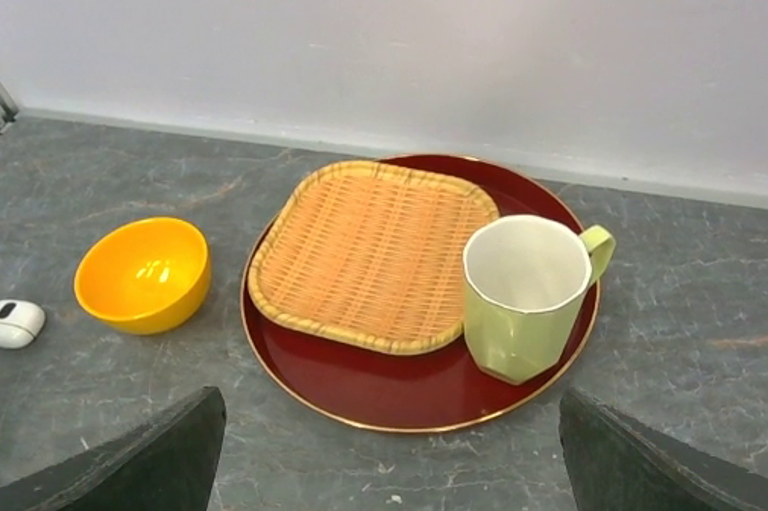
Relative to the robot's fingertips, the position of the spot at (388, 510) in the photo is lower.
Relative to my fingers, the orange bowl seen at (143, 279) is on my left.
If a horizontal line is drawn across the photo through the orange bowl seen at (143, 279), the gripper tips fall below it.
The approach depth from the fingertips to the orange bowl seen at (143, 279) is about 11.3 inches.
